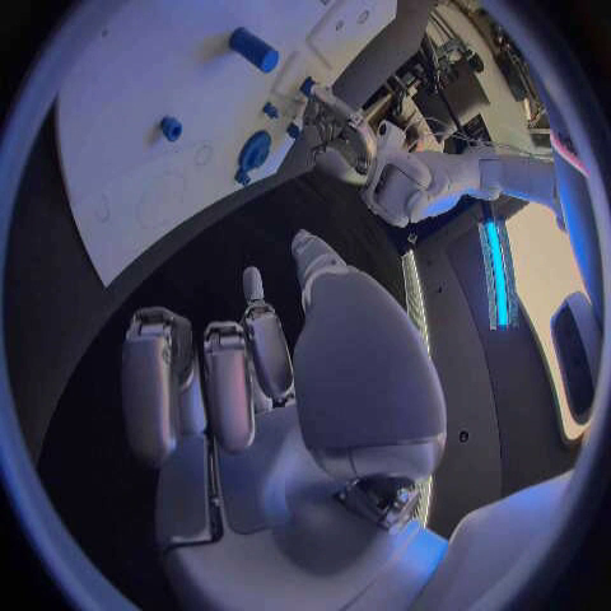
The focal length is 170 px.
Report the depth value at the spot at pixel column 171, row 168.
The depth is 11.8 cm.
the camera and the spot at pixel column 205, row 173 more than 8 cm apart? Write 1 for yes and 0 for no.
1
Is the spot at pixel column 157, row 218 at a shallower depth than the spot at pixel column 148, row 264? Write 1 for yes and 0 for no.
1
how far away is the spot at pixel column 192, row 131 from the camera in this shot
Close to 11.0 cm.
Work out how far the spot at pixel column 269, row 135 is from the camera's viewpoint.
It's about 21.1 cm away.
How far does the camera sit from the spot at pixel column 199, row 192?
Somewhere near 18.9 cm.
